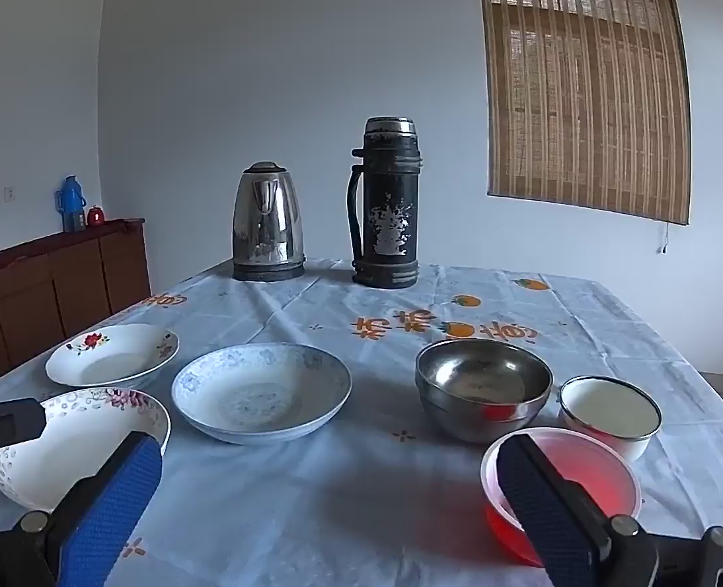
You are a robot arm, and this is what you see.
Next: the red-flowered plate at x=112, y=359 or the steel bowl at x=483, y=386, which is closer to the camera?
It's the steel bowl.

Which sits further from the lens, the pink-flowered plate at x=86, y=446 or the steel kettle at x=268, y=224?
The steel kettle is further.

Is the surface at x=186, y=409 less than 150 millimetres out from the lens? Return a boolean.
false

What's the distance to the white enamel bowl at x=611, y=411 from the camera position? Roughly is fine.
It's about 341 millimetres away.

